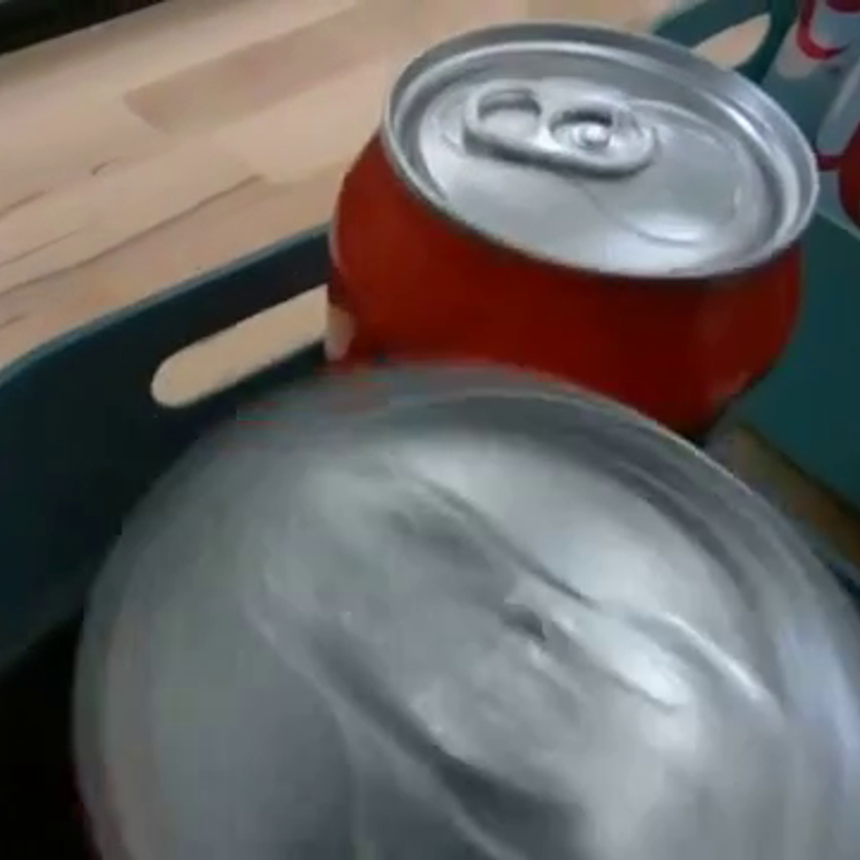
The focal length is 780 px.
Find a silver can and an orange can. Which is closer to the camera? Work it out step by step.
Silver can: at (476, 641), depth ≈ 6.3 cm
Orange can: at (581, 187), depth ≈ 9.2 cm
Depths: 6.3 < 9.2
Closer: silver can
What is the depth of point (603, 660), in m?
0.06
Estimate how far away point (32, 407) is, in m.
0.13
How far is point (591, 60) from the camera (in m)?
0.10
